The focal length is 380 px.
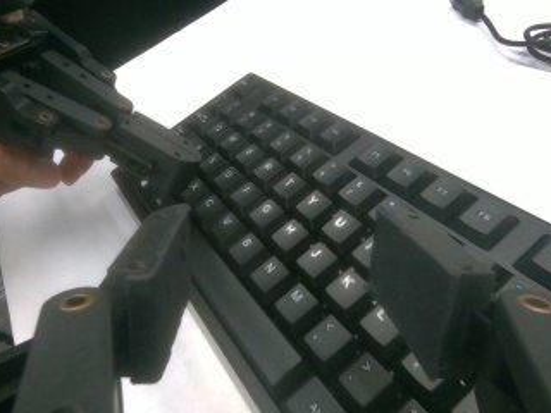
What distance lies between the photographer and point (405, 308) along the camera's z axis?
0.280 feet

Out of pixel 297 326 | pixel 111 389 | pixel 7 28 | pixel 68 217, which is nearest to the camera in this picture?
pixel 111 389

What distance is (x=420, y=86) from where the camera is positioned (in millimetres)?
249

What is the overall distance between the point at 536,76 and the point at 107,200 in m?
0.281

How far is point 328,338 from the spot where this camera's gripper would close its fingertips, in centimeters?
5.4

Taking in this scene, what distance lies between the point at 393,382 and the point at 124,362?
0.306 feet

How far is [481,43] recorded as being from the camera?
10.35 inches

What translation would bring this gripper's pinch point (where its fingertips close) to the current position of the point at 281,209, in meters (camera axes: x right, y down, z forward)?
(0.002, -0.005, 0.072)

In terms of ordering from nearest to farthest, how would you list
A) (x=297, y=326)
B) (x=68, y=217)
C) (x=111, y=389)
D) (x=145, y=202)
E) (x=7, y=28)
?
1. (x=111, y=389)
2. (x=297, y=326)
3. (x=7, y=28)
4. (x=145, y=202)
5. (x=68, y=217)

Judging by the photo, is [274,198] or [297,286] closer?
[297,286]

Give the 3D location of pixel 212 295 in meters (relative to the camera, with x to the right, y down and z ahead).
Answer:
(-0.029, 0.040, 0.168)

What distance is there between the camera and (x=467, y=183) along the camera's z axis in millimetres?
168

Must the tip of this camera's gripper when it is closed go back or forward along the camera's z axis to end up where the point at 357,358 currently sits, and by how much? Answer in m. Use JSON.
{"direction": "forward", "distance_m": 0.022}

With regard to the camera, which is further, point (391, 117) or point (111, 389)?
point (391, 117)

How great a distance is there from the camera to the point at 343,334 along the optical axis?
13.9cm

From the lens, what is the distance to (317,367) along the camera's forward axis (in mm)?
138

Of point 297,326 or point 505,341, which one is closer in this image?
point 505,341

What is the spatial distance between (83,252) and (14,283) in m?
0.050

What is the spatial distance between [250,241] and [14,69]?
0.441 feet

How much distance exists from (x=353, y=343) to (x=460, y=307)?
7.3cm

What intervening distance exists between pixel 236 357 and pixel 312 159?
10.5 cm

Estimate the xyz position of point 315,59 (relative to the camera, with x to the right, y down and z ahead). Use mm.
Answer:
(32, -118, 304)

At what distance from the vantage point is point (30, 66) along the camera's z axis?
0.169 meters

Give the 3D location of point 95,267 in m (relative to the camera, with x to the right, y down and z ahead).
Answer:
(-0.110, 0.037, 0.220)

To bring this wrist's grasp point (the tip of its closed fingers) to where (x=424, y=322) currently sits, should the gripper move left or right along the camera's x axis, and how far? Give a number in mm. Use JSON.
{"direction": "right", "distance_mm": 30}

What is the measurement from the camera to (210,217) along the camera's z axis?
19.6 centimetres

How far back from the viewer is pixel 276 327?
0.153 meters
